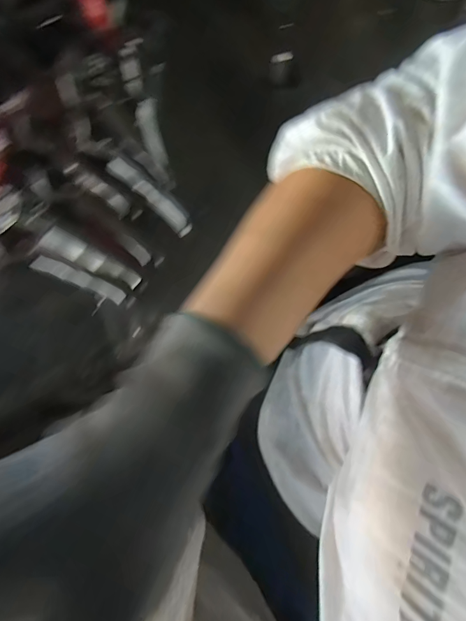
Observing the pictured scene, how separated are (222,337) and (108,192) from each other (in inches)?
12.70

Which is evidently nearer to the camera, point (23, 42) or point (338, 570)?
point (338, 570)

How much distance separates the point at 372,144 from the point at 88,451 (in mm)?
187

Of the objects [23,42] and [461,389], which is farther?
[23,42]

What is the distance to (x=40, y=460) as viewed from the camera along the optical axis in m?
0.132

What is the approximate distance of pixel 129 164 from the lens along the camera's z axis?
403 mm

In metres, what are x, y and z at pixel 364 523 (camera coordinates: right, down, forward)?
(0.074, 0.118, 0.221)

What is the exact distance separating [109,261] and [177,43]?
1.136ft

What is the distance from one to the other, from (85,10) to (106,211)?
0.256m

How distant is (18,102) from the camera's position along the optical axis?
1.347 feet

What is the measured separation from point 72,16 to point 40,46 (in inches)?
2.06

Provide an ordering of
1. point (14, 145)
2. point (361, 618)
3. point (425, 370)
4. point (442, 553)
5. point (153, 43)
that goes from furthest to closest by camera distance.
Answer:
point (153, 43) > point (14, 145) > point (361, 618) > point (425, 370) > point (442, 553)

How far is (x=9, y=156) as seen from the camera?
0.383 m

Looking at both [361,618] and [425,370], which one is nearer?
[425,370]

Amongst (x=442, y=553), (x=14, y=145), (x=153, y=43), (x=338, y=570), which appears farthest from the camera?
(x=153, y=43)

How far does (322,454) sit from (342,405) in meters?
0.054

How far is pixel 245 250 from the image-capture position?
0.585ft

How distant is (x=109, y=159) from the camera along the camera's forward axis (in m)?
0.405

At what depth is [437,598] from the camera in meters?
0.175

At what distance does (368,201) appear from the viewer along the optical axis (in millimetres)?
186

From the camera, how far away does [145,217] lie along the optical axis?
1.371ft

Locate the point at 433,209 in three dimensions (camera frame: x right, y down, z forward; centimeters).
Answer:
(10.9, -5.6, 19.7)

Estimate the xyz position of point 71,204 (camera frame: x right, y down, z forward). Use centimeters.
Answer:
(-17.8, -11.8, 40.1)
